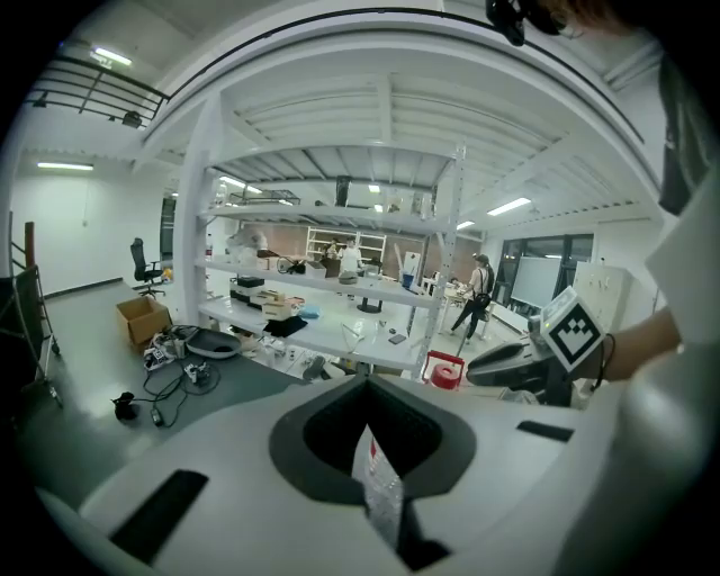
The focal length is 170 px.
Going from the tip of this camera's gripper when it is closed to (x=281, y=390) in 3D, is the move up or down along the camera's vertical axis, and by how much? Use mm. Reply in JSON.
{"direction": "down", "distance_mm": 610}

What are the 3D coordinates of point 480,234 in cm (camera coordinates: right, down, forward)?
(388.1, -181.7, 481.8)

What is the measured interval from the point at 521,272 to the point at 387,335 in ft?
16.329

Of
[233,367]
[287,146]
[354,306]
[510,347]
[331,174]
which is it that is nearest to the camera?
[510,347]

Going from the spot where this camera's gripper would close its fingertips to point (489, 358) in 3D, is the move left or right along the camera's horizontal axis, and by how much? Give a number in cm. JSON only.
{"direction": "right", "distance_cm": 19.4}

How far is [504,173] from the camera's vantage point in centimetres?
183.1

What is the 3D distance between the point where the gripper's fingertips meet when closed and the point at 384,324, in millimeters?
1278

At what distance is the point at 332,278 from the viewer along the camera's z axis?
1.064 meters

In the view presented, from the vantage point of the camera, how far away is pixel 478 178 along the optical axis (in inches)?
86.86

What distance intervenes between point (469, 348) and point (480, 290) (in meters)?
0.979

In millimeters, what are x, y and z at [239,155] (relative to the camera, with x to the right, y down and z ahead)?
(-895, -968, 874)

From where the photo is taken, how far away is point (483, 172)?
2.013m

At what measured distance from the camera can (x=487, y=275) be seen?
250.4 centimetres

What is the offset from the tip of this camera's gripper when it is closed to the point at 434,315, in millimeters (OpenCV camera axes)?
(395, 93, 799)

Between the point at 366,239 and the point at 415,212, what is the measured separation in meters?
5.158

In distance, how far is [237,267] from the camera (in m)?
1.043

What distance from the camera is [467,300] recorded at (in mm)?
2594

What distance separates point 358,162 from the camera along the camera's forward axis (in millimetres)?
1034

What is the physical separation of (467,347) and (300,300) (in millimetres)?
2674

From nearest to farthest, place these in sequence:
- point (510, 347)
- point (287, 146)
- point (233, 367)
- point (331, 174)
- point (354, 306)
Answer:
point (510, 347) → point (287, 146) → point (233, 367) → point (331, 174) → point (354, 306)

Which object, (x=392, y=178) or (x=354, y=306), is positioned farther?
(x=354, y=306)

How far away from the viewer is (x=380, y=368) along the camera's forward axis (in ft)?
4.254

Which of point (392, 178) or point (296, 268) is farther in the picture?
point (392, 178)

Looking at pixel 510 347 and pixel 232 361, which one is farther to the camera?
pixel 232 361

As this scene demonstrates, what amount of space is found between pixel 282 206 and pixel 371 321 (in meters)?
1.165

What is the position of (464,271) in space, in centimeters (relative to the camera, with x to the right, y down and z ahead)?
(328.6, -58.3, 506.1)

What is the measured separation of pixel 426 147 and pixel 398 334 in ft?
4.229
